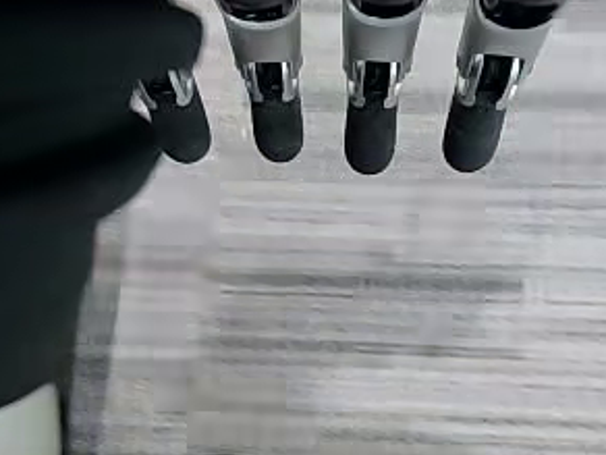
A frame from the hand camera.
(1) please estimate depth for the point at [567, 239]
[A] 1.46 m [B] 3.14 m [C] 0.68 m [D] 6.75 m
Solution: C
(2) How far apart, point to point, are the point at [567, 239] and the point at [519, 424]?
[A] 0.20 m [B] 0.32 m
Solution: A
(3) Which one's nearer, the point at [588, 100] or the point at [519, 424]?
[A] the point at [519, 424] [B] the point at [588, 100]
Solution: A
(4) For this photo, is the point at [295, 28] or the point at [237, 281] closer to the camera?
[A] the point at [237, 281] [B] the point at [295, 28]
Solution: B
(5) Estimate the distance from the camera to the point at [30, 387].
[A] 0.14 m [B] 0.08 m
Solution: B
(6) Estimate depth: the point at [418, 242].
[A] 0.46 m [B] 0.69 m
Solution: B
